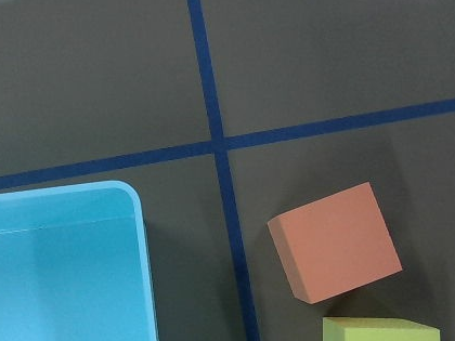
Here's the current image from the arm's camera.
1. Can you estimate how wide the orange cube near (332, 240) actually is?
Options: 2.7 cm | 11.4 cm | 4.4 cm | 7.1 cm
7.1 cm
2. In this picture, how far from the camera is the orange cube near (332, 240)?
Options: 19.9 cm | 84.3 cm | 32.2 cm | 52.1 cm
32.2 cm
